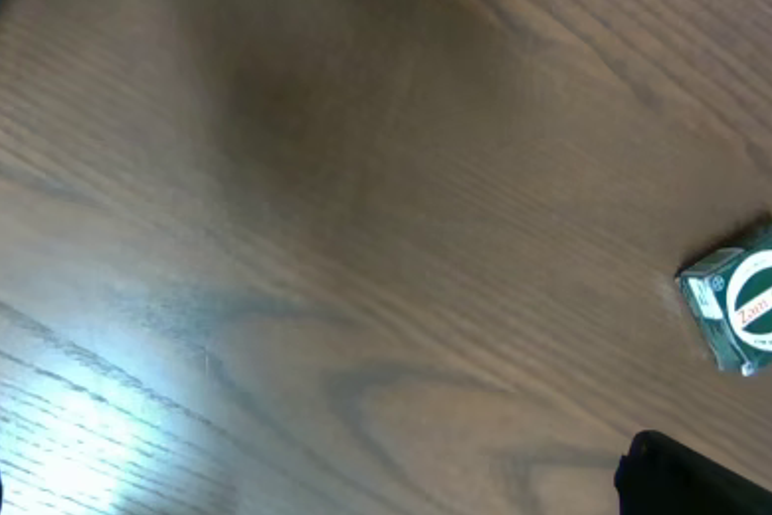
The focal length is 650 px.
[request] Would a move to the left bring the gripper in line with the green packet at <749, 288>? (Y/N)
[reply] N
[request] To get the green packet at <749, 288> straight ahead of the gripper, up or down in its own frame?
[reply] down
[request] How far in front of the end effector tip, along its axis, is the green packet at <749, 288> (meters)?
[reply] approximately 0.234 m
